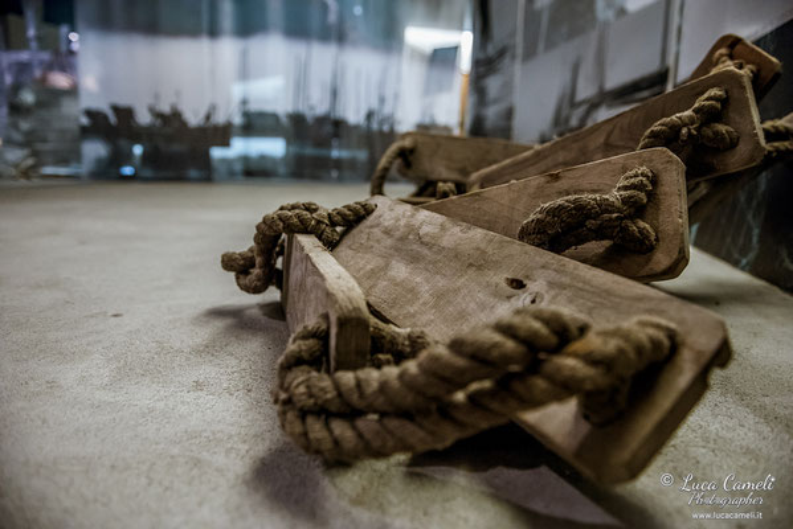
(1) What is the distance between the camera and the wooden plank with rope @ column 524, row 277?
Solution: I'd say 47.8 cm.
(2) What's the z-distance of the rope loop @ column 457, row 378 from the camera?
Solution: About 35.2 cm.
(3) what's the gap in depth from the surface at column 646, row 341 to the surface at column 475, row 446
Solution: by 10.9 cm
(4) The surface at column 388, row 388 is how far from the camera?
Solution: The surface at column 388, row 388 sits about 37.3 cm away.
